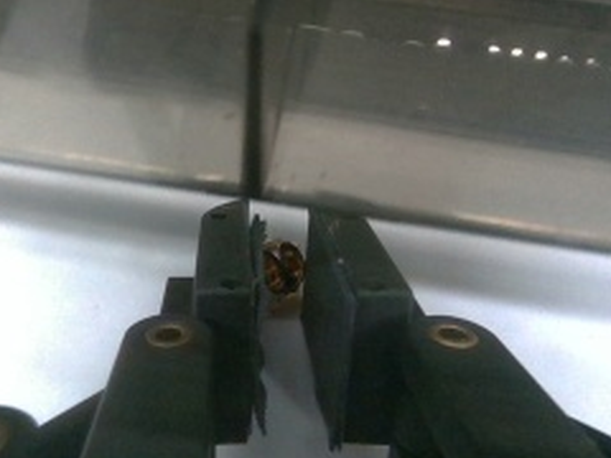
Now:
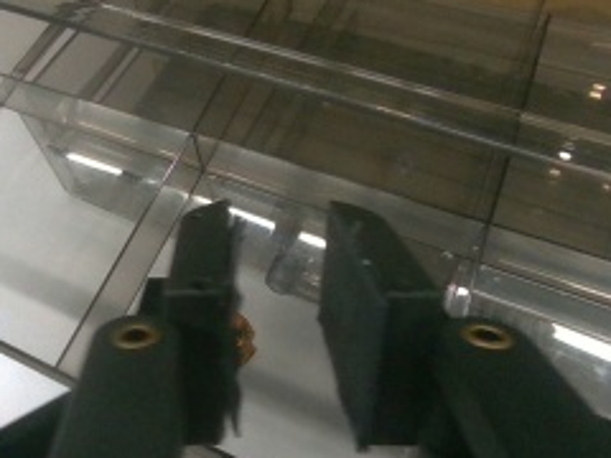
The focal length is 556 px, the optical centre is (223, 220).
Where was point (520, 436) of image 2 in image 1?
on the gripper
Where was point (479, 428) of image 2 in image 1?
on the gripper
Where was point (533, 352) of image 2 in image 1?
on the gripper
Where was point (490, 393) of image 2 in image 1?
on the gripper
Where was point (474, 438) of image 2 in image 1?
on the gripper
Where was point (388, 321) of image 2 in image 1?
on the gripper
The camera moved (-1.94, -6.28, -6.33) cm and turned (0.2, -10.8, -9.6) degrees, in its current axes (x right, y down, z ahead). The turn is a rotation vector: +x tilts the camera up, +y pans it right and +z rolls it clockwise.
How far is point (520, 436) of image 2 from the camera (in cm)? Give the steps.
In image 1: it moves with the camera, so can't triangulate
Depth by eye ≈ 5.4 cm
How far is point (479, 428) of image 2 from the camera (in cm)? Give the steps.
In image 1: it moves with the camera, so can't triangulate
Depth by eye ≈ 5.7 cm
